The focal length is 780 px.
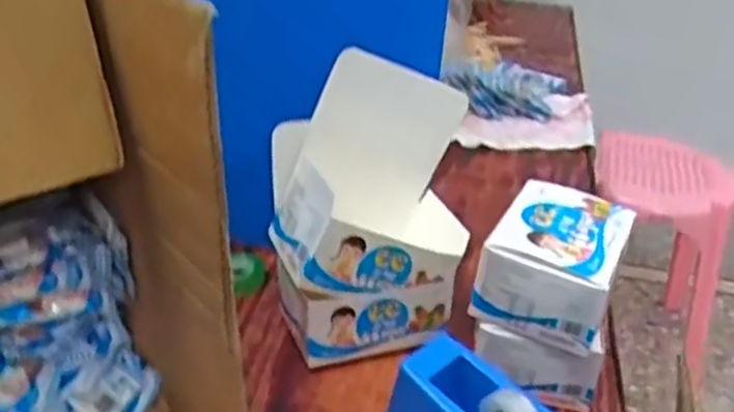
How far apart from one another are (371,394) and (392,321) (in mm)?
69

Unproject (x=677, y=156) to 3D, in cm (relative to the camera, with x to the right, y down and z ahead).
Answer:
(80.8, -12.8, 202.8)

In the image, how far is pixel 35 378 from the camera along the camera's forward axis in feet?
1.946

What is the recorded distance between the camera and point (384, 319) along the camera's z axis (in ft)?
2.368

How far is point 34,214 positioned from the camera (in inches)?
22.65

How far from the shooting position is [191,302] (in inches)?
19.74

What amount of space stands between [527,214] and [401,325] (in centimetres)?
15.8

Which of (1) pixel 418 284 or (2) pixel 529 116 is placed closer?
(1) pixel 418 284

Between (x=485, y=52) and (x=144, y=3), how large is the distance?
1.367m

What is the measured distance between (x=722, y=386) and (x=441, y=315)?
51.34 inches

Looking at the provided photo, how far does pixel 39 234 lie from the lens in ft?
1.781

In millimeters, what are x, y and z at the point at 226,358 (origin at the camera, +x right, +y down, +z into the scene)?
(-88, 96, 488)

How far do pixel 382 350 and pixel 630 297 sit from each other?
1503 mm

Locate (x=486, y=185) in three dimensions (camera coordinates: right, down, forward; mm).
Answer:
(172, -29, 1120)

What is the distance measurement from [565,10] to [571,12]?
3.1 cm

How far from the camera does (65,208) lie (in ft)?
1.963

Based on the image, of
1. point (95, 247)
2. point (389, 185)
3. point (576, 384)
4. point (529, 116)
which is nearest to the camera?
point (95, 247)

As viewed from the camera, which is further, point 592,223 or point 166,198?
point 592,223

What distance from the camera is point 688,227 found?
151.1 centimetres

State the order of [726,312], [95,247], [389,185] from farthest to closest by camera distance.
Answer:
[726,312]
[389,185]
[95,247]

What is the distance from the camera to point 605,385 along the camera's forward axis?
2.385 ft

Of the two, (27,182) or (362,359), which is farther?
(362,359)

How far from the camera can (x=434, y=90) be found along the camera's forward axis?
747 mm
